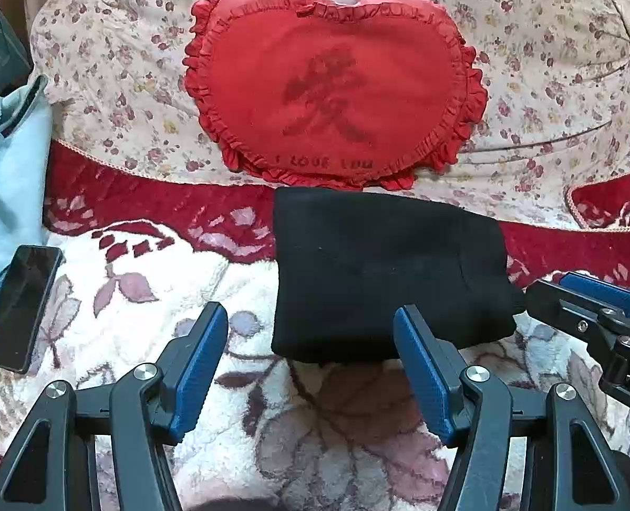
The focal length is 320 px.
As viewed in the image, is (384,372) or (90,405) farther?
(384,372)

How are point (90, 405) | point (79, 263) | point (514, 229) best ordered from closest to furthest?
point (90, 405) → point (79, 263) → point (514, 229)

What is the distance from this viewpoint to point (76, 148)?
387 mm

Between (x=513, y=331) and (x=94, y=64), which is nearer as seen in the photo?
(x=513, y=331)

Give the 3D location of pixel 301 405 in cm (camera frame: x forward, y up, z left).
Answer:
(21.5, -10.9, 0.9)

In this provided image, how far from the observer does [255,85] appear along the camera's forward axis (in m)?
0.361

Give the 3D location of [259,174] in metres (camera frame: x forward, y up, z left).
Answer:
(0.477, 0.122, 0.084)

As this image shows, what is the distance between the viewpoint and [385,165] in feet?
1.413

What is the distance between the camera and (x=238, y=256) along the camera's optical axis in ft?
0.996

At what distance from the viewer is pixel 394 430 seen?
0.208 m

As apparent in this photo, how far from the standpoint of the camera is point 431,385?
0.080 meters

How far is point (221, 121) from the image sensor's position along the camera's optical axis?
403 millimetres

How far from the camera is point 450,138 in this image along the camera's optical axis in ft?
1.412

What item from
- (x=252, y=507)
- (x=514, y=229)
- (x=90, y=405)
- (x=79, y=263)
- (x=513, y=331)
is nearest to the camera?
(x=90, y=405)

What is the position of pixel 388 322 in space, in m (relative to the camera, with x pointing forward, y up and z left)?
(0.203, -0.044, -0.047)

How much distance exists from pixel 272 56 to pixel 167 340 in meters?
0.336

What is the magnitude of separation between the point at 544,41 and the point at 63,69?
101.2 cm

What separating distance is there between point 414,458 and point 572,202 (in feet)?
1.795

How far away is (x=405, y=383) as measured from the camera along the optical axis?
0.232m

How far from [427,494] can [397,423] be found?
0.066 metres

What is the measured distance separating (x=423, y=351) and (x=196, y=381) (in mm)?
67

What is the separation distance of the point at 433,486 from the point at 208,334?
0.209 meters

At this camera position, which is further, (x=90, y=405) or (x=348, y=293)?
(x=348, y=293)
